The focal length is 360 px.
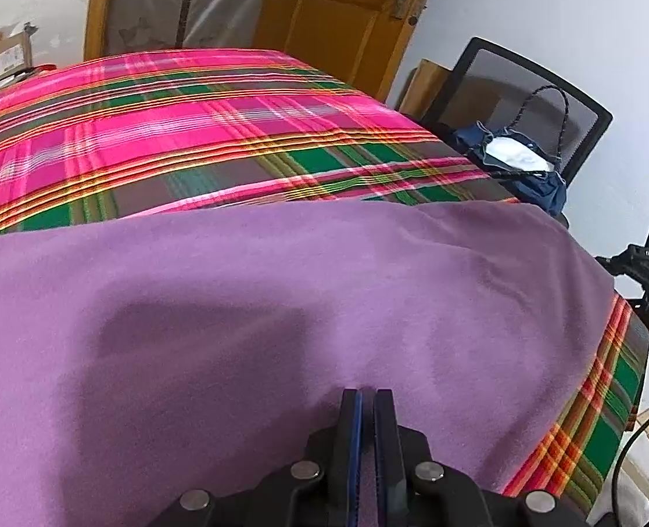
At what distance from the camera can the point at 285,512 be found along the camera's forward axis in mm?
58

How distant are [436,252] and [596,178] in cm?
87.6

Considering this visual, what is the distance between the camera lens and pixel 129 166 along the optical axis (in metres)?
0.220

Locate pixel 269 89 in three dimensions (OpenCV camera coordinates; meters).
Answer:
(-0.071, -0.212, 0.395)

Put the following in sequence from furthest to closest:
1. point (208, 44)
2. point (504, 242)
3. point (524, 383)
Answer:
point (208, 44) > point (504, 242) > point (524, 383)

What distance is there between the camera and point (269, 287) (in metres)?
0.156

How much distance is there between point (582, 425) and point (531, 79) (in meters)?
0.880

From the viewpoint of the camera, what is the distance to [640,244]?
66.8cm

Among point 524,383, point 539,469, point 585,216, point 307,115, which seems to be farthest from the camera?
point 585,216

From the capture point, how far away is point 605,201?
0.731 meters

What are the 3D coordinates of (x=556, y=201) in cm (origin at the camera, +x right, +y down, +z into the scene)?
(48.4, -14.8, 63.1)

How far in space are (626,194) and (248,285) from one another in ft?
3.246

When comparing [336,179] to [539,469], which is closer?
[539,469]

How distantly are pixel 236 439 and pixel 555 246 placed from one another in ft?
0.908

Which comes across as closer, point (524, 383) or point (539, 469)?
point (539, 469)

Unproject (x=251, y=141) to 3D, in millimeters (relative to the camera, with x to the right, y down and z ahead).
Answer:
(-61, -101, 277)

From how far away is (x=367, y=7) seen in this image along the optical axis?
2.829 ft

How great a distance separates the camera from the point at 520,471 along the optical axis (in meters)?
0.118

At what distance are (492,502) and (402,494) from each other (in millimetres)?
21

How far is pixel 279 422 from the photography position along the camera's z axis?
114 mm

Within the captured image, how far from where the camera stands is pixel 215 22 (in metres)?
1.377

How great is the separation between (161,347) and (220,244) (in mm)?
60

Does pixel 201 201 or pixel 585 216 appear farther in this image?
pixel 585 216
